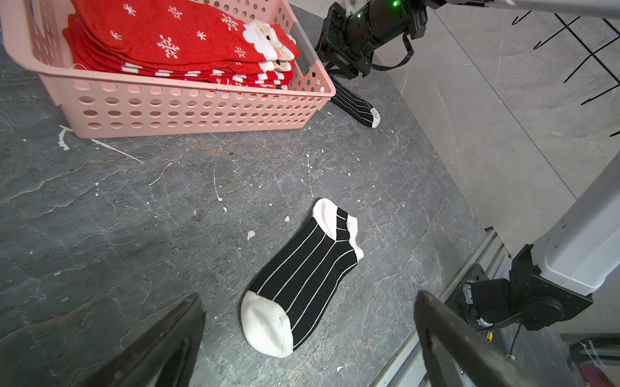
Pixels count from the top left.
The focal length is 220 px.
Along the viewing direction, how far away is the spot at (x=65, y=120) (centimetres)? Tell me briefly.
Estimated at 20.1 cm.

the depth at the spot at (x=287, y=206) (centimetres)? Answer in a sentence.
The depth is 28.8 cm.

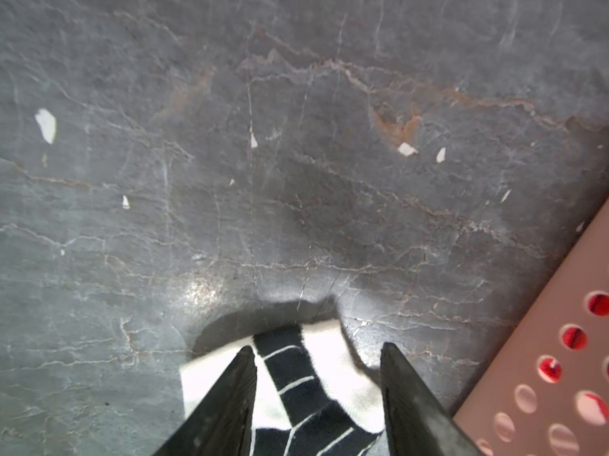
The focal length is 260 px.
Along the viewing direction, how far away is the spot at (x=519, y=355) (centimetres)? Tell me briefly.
Estimated at 10.8 cm.

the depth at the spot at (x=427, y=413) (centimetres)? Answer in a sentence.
The depth is 6.3 cm.

